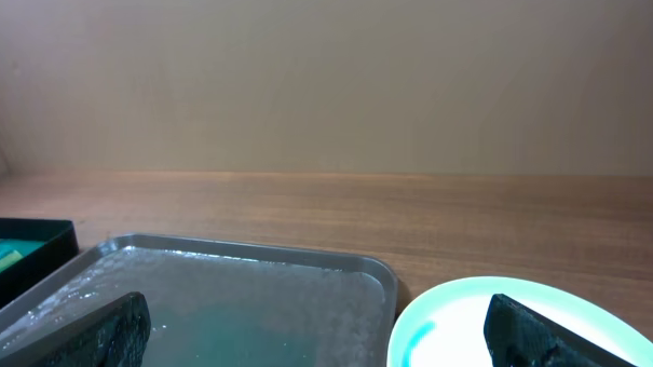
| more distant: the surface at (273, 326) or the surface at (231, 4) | surface at (231, 4) |
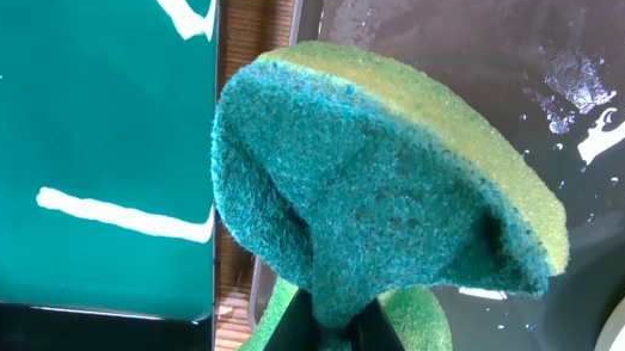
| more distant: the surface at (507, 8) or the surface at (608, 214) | surface at (608, 214) |
